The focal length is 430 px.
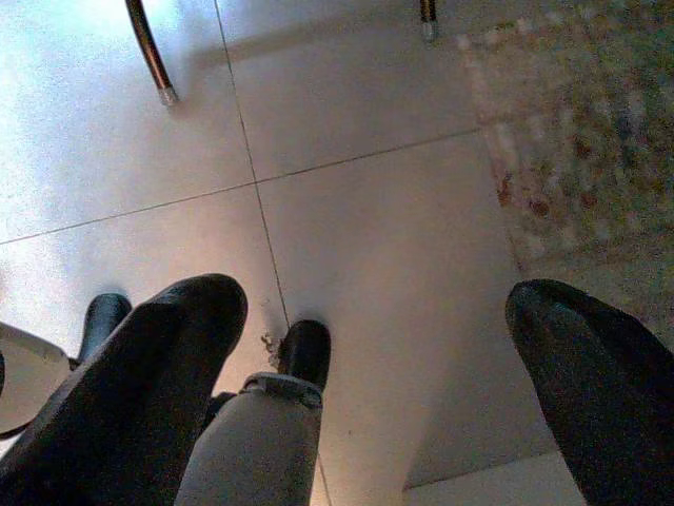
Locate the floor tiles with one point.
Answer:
[369, 212]

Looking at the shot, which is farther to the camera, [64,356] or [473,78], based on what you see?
[473,78]

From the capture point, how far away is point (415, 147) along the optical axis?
64.4cm

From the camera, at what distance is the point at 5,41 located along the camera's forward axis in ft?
2.112

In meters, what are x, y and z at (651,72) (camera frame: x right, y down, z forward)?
(0.476, -0.269, 0.644)

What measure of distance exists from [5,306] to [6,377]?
0.434 metres

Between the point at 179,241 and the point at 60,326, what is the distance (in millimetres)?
213

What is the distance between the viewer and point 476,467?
0.602m

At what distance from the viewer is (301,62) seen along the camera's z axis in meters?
0.634

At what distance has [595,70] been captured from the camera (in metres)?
0.647

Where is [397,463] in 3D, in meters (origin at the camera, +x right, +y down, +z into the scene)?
(0.084, 0.302, 0.597)

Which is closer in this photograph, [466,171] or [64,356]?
[64,356]

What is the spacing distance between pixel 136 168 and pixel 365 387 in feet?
1.531

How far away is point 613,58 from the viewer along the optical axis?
64.8 cm

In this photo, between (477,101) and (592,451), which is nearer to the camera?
(592,451)

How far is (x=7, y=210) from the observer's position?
24.87 inches

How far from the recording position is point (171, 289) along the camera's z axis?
0.085 m

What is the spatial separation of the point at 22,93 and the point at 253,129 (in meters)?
0.357
